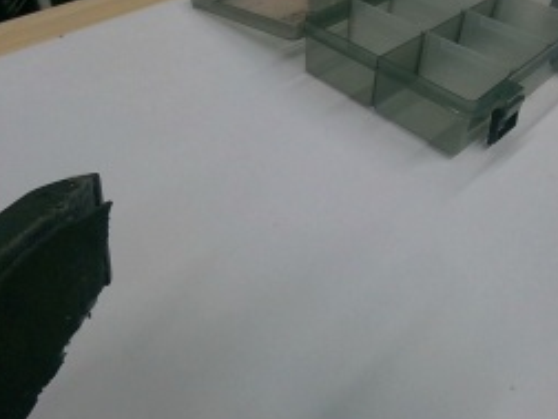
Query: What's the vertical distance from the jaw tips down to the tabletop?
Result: 4.5 inches
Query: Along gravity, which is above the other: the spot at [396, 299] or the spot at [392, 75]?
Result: The spot at [392, 75]
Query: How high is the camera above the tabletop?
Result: 7.8 inches
